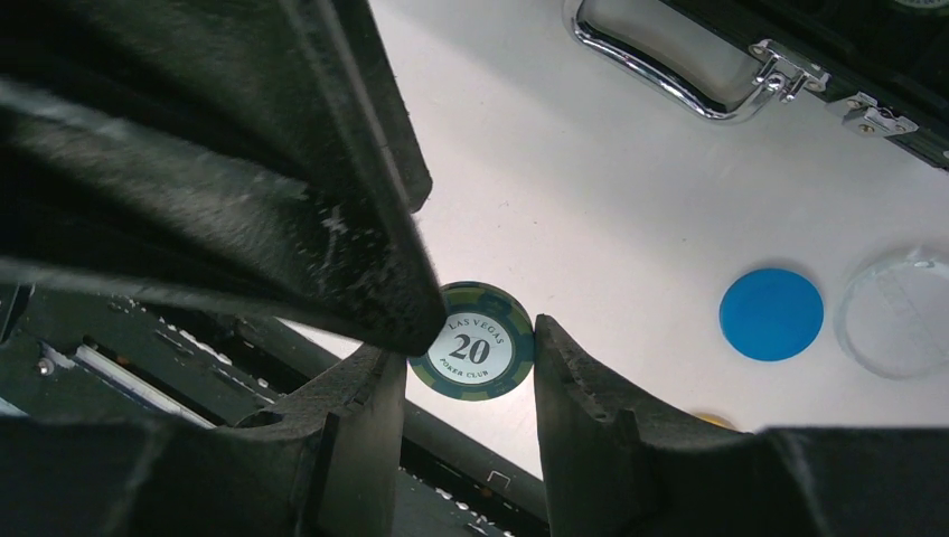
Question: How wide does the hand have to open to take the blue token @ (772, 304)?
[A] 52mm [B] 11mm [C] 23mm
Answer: [A]

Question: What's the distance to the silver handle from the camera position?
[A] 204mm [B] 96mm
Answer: [A]

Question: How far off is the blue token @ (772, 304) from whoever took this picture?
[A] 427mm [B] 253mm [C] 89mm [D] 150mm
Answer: [B]

